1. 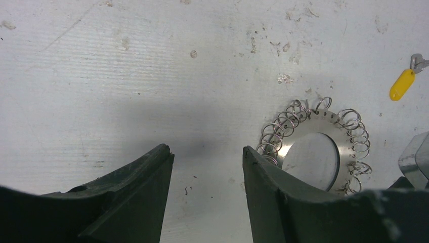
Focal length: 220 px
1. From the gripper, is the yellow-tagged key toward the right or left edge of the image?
Right.
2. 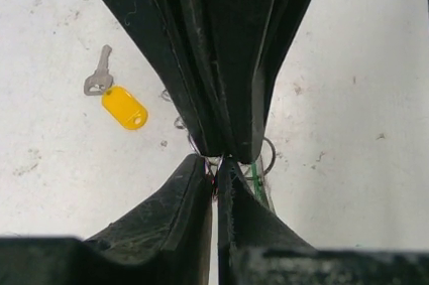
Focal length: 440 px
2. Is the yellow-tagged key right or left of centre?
Left.
